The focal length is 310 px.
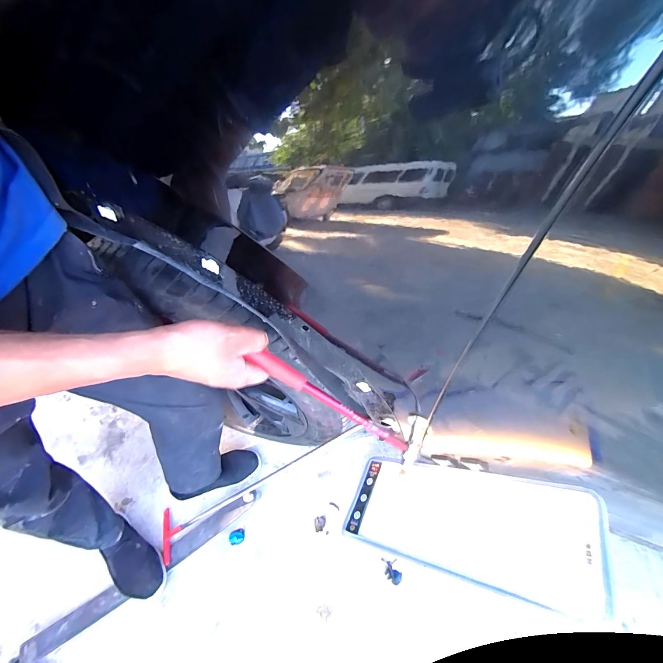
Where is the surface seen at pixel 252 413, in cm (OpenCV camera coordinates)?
(-22.8, 23.8, 90.6)

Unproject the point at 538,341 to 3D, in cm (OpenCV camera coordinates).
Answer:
(19.0, 0.9, 28.7)

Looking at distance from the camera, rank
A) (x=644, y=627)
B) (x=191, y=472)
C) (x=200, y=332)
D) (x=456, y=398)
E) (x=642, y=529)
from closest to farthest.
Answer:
(x=200, y=332), (x=456, y=398), (x=642, y=529), (x=191, y=472), (x=644, y=627)

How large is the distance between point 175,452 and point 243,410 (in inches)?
9.94

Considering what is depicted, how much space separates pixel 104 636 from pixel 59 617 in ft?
0.464

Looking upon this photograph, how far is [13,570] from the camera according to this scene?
0.822 m

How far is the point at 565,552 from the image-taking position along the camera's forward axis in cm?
44.3

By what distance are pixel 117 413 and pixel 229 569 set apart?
0.606 m

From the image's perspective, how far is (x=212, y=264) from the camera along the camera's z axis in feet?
1.127

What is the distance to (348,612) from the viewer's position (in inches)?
32.32

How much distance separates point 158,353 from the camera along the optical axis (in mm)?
282

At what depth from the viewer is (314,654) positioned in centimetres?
77.6

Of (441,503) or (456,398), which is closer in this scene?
(456,398)

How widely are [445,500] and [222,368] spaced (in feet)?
1.651

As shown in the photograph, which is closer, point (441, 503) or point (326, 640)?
point (441, 503)

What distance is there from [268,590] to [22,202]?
3.220 ft

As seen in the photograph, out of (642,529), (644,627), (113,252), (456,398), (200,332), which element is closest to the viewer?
(200,332)

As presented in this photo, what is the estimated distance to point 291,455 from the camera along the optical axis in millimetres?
1002

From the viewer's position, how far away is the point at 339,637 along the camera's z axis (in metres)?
0.793

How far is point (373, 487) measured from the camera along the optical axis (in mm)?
647

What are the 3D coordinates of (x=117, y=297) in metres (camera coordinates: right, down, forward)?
(-0.282, -0.045, 0.411)

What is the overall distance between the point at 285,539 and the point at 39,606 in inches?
25.14

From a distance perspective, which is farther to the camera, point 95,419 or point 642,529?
point 95,419
